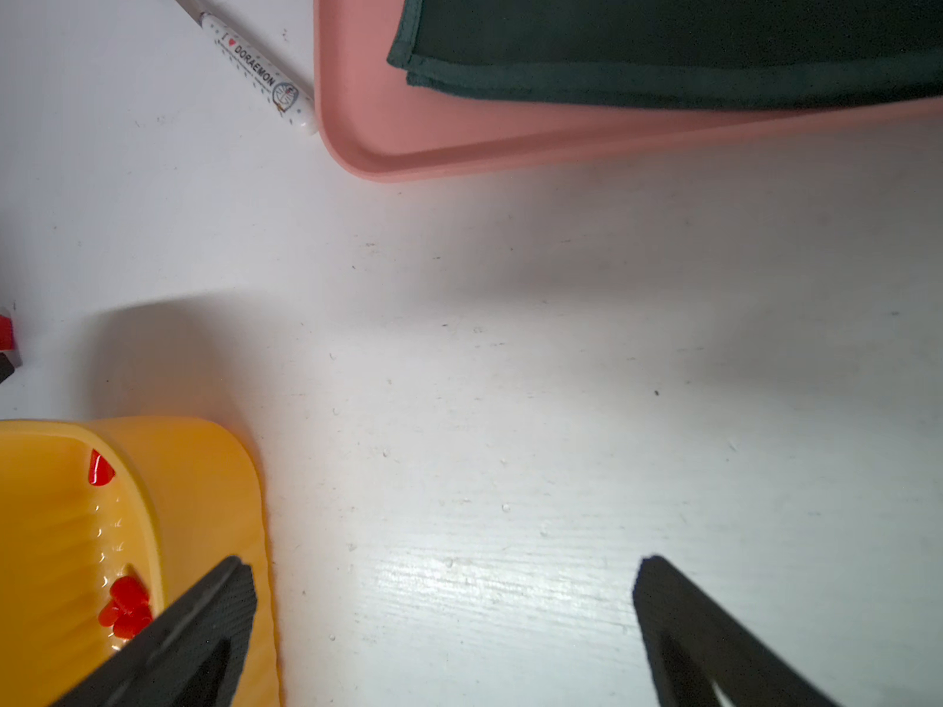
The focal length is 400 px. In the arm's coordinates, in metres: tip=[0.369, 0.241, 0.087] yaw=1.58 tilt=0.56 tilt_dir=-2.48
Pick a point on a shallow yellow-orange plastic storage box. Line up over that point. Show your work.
Shallow yellow-orange plastic storage box: pixel (43, 536)
Spot straight below the gripper: (504, 474)
Offset right in the picture ≈ -0.254 m
Offset up in the picture ≈ -0.053 m
Picture right, in the arm's axes = (cos(yaw), sin(yaw)) = (cos(1.58), sin(1.58)) = (-0.009, 1.000)
Picture up, in the arm's axes = (-sin(yaw), cos(yaw)) = (-1.000, -0.009)
Move = offset right × picture right + offset up × picture up = -0.254 × (-0.009, 1.000) + (-0.053) × (-1.000, -0.009) = (0.055, -0.254) m
New position = tip + move = (0.369, 0.241) + (0.055, -0.254) = (0.424, -0.013) m
Length of the move = √(0.055² + (-0.254)²) = 0.260 m
Lined up already (within 0.02 m)? 0.260 ≥ 0.02, so no
